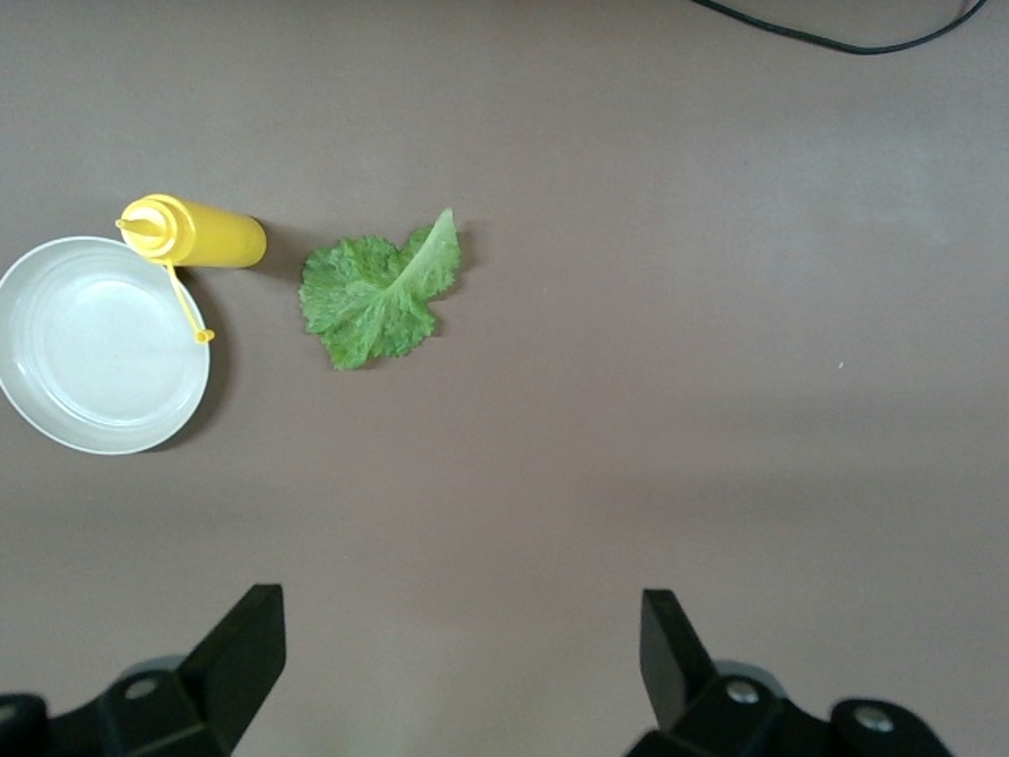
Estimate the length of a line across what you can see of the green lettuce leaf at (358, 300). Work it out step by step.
True size ≈ 14.4 cm
Edges: (304, 316), (454, 274)
Apparent size = √((454 − 304)² + (316 − 274)²) = 156 px
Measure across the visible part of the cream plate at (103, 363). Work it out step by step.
True size ≈ 19.6 cm
Edges: (104, 238), (104, 453)
Apparent size = 453 − 238 = 215 px
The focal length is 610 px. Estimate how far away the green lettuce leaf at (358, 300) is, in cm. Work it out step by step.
Depth = focal length × true size ÷ apparent size = 610 × 14.4 ÷ 156 = 56.3 cm
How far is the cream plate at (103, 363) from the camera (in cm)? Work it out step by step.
Depth = focal length × true size ÷ apparent size = 610 × 19.6 ÷ 215 = 55.6 cm
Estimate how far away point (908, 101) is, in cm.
52.6
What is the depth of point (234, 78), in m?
0.527
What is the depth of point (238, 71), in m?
0.527
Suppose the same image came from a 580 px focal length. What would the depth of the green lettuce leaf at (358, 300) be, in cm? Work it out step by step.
Depth = focal length × true size ÷ apparent size = 580 × 14.4 ÷ 156 = 53.5 cm
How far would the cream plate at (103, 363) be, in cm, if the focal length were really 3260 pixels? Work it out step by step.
Depth = focal length × true size ÷ apparent size = 3260 × 19.6 ÷ 215 = 297.2 cm
